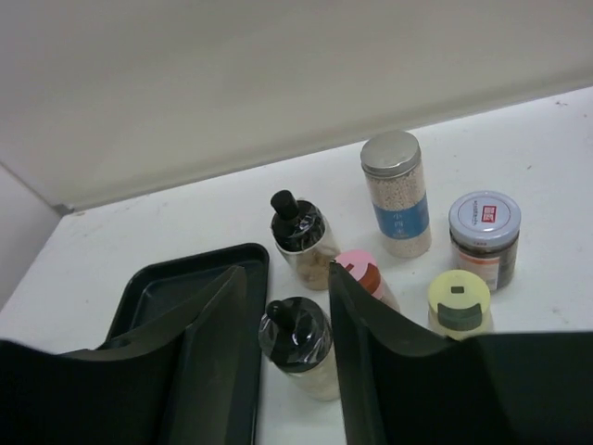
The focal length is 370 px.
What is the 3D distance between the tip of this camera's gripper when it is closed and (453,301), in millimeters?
187

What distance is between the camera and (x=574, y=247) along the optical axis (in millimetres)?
385

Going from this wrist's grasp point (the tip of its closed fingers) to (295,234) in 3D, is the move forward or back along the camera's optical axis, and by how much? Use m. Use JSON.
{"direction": "forward", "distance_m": 0.241}

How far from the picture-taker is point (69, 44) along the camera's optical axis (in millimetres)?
559

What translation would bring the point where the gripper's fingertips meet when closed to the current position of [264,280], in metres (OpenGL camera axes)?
(-0.039, -0.052, -0.327)

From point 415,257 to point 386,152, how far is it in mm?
156

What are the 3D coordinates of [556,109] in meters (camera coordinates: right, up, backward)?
(0.374, 0.168, -0.521)

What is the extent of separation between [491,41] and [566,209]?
0.27 meters

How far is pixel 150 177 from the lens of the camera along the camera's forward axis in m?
0.78

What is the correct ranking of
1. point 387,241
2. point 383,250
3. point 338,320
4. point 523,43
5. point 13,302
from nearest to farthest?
point 338,320, point 387,241, point 383,250, point 523,43, point 13,302

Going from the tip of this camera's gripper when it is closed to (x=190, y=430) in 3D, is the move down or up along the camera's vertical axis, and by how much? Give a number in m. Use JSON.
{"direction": "down", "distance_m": 0.022}

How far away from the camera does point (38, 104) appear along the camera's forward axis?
0.65 metres

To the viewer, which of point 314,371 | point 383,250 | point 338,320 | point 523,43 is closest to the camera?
point 338,320

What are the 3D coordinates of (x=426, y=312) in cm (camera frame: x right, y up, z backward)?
(14.0, -9.4, -39.4)

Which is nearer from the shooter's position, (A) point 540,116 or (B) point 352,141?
(A) point 540,116

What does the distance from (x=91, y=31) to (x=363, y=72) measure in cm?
41.7

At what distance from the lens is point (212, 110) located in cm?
64.0

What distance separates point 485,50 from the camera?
52.4cm

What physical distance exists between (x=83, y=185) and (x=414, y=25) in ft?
2.45

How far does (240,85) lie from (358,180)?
24.9cm

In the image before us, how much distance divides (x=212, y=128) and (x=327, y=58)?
9.68 inches

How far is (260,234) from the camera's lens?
0.56 m

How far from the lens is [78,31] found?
21.35 inches

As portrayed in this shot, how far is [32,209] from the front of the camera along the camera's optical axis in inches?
32.91

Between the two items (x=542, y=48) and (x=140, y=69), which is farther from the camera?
(x=140, y=69)

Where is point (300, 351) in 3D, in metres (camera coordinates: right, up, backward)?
(0.002, -0.103, -0.298)
